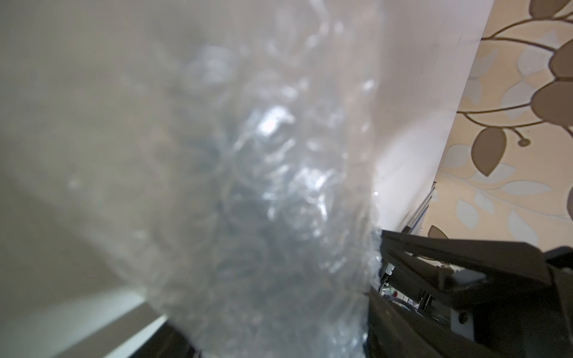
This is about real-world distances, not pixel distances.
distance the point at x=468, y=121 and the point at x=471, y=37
about 223 mm

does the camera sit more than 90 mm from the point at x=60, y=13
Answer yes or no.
no

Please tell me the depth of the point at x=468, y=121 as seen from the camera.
about 476 mm

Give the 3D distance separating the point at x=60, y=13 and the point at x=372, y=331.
about 130 mm

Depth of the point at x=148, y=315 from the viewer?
about 82 mm

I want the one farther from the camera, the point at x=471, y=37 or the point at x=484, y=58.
the point at x=484, y=58

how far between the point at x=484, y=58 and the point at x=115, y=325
about 669 mm

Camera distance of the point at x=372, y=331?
about 80 mm

